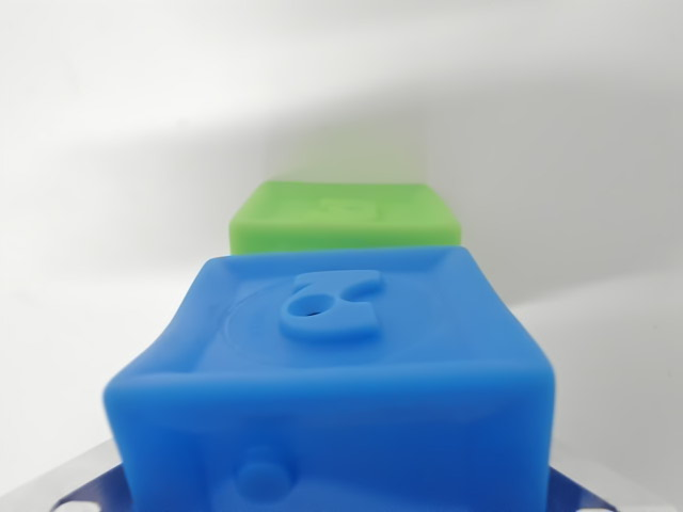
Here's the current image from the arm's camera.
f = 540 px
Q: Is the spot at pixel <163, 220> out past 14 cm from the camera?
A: yes
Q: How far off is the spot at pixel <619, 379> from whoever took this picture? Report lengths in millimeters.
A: 194
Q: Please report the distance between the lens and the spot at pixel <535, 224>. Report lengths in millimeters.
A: 177
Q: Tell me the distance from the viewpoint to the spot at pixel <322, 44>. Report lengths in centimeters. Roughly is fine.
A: 16
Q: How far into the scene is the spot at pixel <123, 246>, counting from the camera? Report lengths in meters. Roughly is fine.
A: 0.18
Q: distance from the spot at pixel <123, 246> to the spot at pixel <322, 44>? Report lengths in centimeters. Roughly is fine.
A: 9
